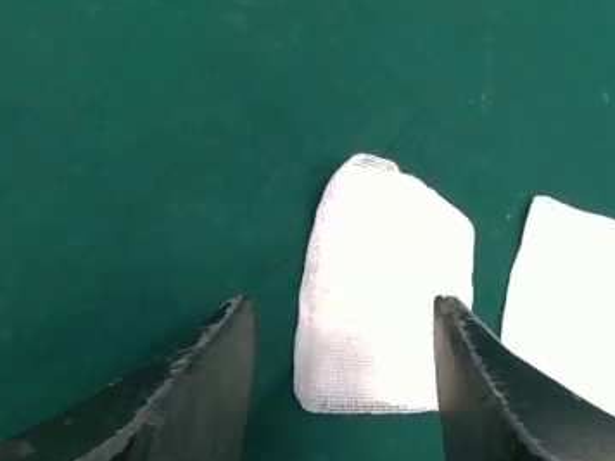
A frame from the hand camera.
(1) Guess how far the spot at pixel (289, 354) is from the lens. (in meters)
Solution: It's 0.178m away.
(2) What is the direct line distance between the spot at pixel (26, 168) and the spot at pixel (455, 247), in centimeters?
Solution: Roughly 11.4cm in a straight line.
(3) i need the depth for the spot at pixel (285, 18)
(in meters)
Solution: 0.183m, roughly.
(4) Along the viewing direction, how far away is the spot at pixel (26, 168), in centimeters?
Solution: 16.3cm.
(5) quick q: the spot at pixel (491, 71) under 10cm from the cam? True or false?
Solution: false
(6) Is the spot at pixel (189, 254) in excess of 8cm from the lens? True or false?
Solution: true
